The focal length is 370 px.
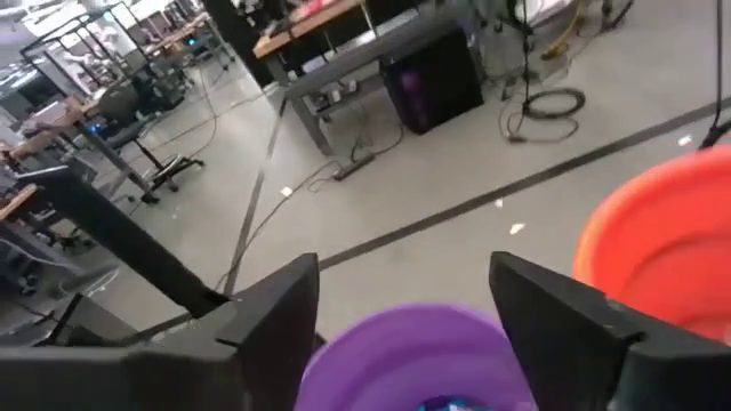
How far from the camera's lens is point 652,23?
2139 mm

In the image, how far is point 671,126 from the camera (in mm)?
1521

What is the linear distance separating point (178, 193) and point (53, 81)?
1.868 metres

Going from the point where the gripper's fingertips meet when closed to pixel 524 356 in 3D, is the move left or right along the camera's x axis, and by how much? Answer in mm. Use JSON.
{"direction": "right", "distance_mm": 27}

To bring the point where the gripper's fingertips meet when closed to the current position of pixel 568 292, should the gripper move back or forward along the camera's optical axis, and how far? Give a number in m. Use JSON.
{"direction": "back", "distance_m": 0.033}

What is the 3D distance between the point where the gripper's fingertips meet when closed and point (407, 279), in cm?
144.4

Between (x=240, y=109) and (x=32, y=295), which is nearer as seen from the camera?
(x=32, y=295)

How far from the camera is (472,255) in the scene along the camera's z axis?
1470 millimetres

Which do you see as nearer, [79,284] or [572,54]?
[572,54]

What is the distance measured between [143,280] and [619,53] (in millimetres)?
3253

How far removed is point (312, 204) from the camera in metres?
2.240

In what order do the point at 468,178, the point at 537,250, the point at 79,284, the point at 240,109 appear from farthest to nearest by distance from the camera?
the point at 240,109 → the point at 79,284 → the point at 468,178 → the point at 537,250

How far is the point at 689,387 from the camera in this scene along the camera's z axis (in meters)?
0.047

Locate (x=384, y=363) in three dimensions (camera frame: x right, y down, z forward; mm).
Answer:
(10, 99, 237)

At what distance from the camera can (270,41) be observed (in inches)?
82.66

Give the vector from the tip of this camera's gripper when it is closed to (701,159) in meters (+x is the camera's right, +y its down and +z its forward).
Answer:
(0.156, -0.044, 0.073)

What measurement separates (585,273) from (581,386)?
0.118 metres

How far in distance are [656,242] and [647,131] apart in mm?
1725

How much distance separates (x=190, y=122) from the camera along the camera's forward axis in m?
4.525

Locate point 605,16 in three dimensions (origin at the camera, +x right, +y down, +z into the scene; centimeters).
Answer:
(156.9, -126.9, 241.4)

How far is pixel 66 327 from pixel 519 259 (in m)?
1.860

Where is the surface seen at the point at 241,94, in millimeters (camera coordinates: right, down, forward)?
(-1648, -1495, 4805)

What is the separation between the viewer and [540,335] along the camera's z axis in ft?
0.263

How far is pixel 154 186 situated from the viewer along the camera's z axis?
357.2cm

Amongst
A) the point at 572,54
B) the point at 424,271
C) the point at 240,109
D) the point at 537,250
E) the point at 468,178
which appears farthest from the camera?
the point at 240,109

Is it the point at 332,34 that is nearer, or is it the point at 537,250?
the point at 537,250

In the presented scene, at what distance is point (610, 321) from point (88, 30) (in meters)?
5.143
